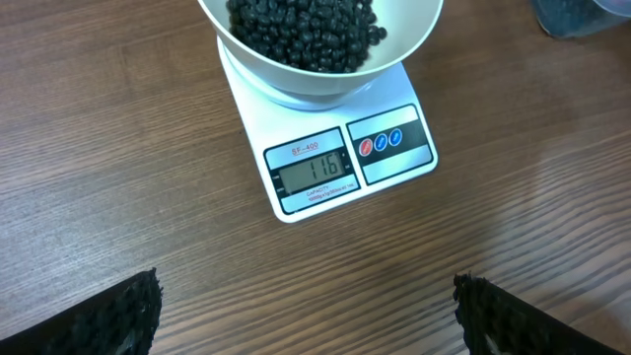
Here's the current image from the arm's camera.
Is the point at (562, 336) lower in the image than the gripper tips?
yes

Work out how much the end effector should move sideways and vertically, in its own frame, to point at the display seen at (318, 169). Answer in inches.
right 0.1 in, down 1.4 in

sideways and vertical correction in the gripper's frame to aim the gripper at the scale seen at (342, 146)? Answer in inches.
right 0.9 in, down 0.9 in

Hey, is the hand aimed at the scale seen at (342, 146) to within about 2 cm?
no

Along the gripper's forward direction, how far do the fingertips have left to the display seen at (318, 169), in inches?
6.6 in

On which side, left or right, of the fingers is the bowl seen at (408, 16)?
right

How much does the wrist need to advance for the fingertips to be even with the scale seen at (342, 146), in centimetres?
18.1 cm

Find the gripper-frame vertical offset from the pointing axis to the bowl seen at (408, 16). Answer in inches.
up 3.0 in

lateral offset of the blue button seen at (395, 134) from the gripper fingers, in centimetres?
right 6.8 cm

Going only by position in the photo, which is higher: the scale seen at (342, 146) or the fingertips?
the scale seen at (342, 146)

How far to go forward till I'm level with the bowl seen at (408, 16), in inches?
7.9 in

